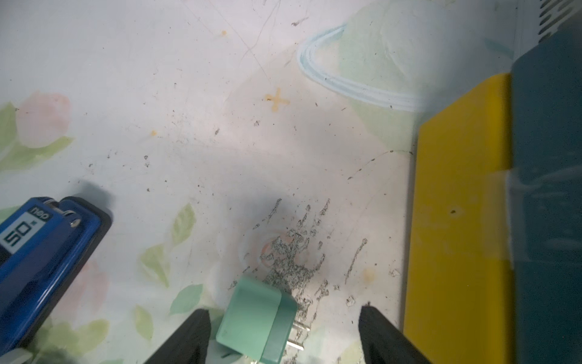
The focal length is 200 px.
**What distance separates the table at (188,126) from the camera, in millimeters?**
179mm.

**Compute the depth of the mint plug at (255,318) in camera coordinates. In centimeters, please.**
13.8cm.

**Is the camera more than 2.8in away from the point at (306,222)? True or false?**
True.

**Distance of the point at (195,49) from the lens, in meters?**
0.193m.

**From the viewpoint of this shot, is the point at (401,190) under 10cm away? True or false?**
False.

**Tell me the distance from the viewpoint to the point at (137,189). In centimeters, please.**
16.4cm.

